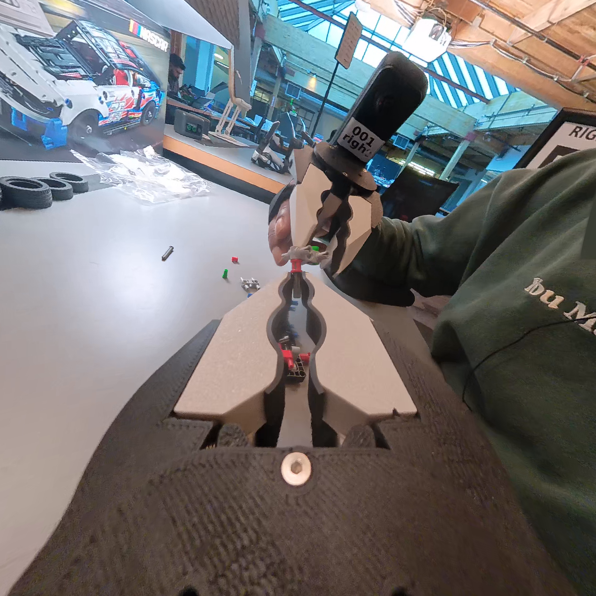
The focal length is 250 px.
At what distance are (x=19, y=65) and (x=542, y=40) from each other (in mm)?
5462

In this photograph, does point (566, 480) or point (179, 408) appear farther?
point (566, 480)

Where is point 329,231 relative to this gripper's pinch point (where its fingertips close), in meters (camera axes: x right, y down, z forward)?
(0.033, -0.056, 0.110)

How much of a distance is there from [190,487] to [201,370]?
0.108ft

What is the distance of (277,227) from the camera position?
0.205 meters

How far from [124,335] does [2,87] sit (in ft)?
1.394

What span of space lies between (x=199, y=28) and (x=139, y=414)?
700mm

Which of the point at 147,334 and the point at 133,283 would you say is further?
the point at 133,283

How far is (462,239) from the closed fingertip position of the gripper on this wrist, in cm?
35.6

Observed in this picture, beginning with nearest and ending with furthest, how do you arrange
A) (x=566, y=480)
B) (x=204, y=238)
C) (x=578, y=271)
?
1. (x=566, y=480)
2. (x=578, y=271)
3. (x=204, y=238)

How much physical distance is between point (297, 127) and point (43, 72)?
3752 millimetres

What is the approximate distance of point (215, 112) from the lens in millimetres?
3741

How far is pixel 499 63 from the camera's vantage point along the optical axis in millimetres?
3789

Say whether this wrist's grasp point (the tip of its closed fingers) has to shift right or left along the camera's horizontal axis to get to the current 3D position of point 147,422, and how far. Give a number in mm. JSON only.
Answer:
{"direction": "left", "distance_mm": 37}

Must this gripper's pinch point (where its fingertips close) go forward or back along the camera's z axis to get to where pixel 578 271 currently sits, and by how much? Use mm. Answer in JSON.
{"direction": "forward", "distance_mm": 68}

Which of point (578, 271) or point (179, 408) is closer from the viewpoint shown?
point (179, 408)

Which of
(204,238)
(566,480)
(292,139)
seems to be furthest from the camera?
(292,139)

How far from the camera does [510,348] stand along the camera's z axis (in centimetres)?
24.2

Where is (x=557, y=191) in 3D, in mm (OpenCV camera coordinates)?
(305, -125, 293)

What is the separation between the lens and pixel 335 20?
15.728 ft

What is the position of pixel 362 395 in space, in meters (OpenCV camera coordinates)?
(0.018, 0.027, 0.069)

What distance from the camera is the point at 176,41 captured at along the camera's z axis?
3676 millimetres

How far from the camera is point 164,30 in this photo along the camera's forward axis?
50.3 cm

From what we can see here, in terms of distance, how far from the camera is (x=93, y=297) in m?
0.227

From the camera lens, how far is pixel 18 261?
0.750 ft

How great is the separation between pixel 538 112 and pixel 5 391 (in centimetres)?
707.6

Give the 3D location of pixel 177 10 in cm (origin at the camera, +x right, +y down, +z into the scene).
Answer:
(-23.1, -54.8, 47.7)
